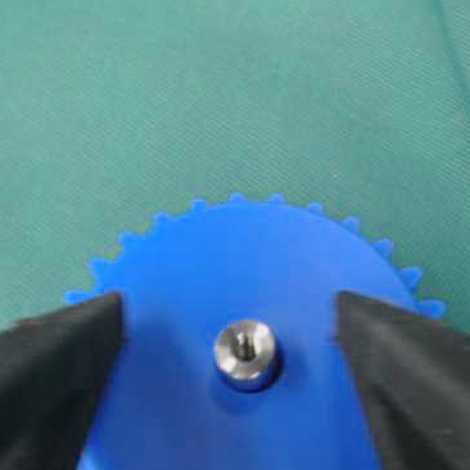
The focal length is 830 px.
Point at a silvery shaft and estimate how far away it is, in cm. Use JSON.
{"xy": [245, 355], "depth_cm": 15.0}
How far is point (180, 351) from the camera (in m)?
0.15
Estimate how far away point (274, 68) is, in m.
0.22
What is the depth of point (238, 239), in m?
0.17
